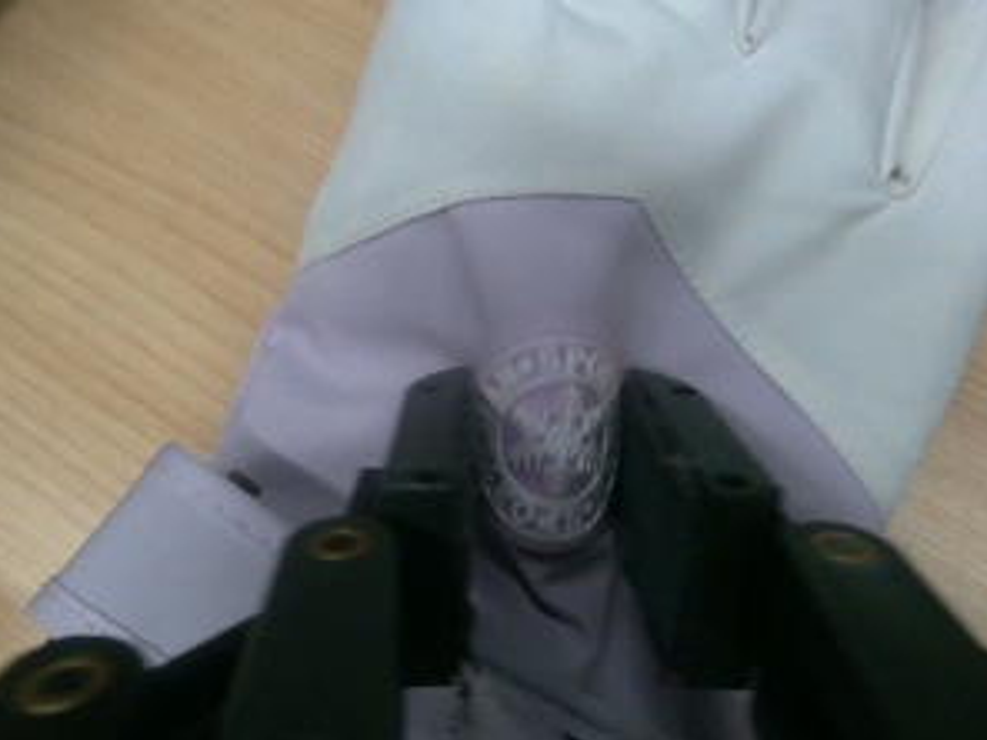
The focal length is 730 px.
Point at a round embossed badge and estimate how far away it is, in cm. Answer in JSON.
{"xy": [548, 428], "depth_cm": 10.1}
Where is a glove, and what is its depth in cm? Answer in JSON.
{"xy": [691, 191], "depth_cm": 11.7}
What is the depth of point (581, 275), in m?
0.117
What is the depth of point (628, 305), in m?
0.117
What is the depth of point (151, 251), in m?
0.183
